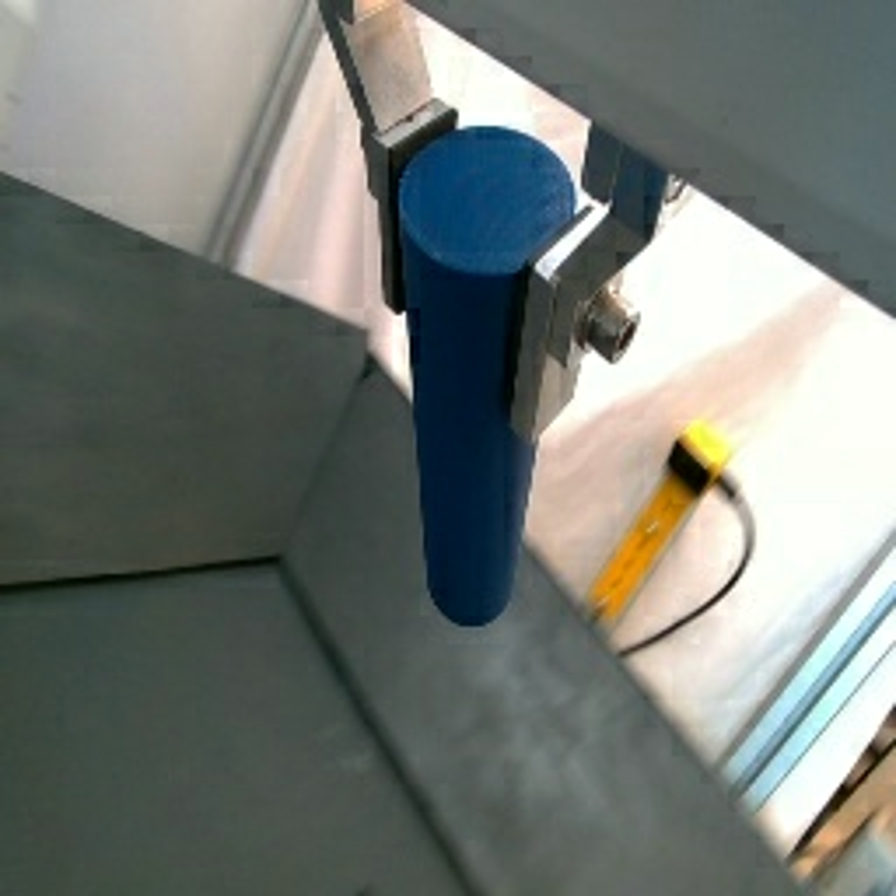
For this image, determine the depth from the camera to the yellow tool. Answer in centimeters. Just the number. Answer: 50.7
